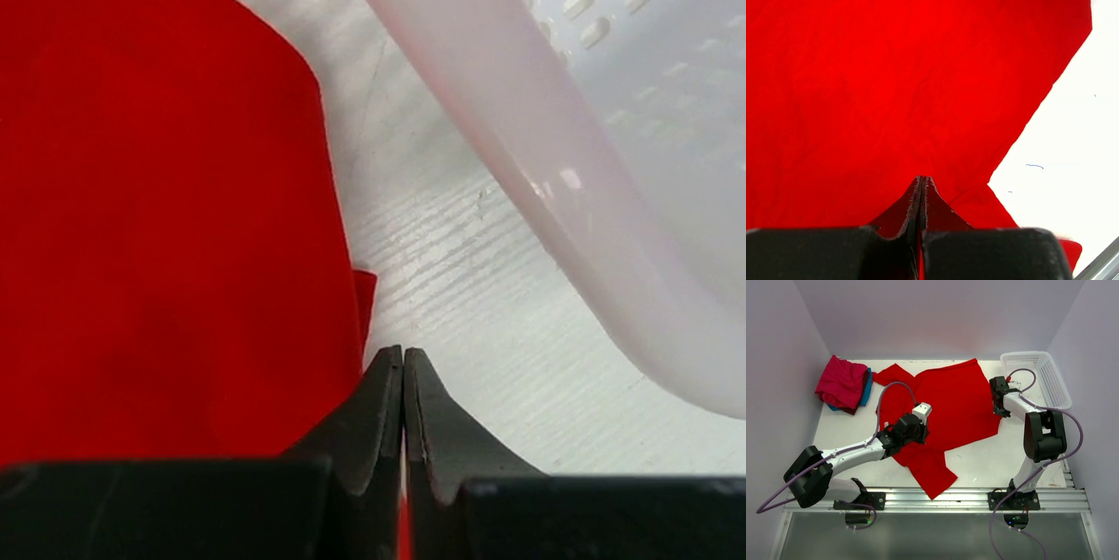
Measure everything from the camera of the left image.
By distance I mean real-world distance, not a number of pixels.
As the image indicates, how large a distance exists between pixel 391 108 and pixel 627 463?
0.154 meters

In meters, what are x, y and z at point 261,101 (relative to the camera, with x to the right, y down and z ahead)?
(-0.029, -0.047, 0.156)

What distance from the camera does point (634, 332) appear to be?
0.074 m

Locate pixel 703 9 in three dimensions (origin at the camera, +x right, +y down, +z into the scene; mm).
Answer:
(96, -78, 163)

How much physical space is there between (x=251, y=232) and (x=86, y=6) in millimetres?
68

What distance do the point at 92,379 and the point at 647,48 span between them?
0.609ft

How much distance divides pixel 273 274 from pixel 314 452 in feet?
0.292

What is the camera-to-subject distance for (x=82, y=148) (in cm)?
15.5

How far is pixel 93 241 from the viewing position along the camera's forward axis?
6.32 inches

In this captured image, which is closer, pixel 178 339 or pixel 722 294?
pixel 722 294

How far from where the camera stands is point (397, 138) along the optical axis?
166 mm

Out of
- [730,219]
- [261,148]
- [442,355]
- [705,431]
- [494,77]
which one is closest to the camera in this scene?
[494,77]

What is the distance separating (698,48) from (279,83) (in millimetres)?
113

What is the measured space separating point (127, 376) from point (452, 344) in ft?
0.318

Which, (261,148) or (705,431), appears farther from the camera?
(705,431)

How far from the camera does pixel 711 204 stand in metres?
0.113

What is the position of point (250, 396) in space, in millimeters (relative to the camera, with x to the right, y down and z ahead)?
(-36, 34, 173)

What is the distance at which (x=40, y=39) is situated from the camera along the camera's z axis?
0.486ft

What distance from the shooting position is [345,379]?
17.3 cm

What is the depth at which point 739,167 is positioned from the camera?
11.6 cm

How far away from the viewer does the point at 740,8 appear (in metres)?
0.154

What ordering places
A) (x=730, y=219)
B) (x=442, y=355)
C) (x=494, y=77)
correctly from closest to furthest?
(x=494, y=77) → (x=730, y=219) → (x=442, y=355)

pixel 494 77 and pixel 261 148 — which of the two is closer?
pixel 494 77
